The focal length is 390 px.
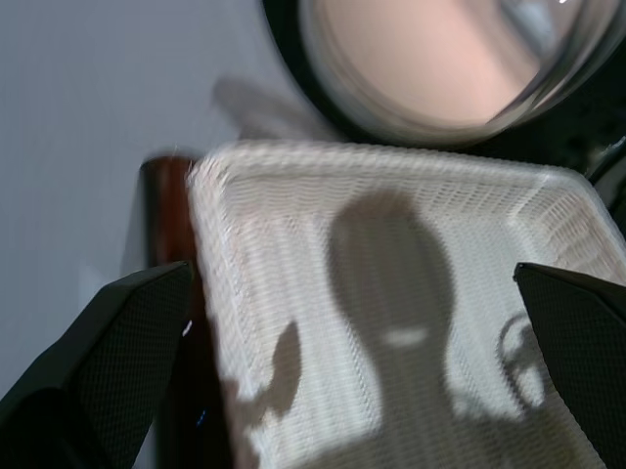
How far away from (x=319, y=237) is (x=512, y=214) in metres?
0.26

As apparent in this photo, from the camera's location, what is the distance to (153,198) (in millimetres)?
284

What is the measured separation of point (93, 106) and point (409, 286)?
1.039 feet

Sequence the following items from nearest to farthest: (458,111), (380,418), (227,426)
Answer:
(227,426) < (380,418) < (458,111)

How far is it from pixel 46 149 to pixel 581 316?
0.35m

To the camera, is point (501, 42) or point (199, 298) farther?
point (501, 42)

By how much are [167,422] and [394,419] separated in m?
0.17

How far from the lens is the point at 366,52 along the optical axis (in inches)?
15.68

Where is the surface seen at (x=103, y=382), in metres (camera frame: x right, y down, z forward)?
(-0.038, 0.026, 0.068)

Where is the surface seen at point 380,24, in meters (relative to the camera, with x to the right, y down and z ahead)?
(0.067, -0.213, 0.384)

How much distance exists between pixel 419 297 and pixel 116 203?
0.27 meters

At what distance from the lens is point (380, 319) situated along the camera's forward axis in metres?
0.33

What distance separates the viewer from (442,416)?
31.8 centimetres

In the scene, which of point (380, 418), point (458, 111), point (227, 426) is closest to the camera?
point (227, 426)

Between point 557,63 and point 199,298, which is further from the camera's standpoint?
point 557,63

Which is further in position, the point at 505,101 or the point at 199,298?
the point at 505,101

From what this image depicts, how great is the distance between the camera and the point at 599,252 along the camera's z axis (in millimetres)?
440

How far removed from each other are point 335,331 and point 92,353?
0.25 metres

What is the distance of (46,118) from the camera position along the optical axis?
30.5 centimetres

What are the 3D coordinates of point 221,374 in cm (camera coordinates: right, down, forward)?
(-5.0, 7.4, 20.9)

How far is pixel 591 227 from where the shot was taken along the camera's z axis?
446 millimetres

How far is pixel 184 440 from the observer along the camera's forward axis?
223 millimetres

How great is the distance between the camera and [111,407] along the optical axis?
0.229ft
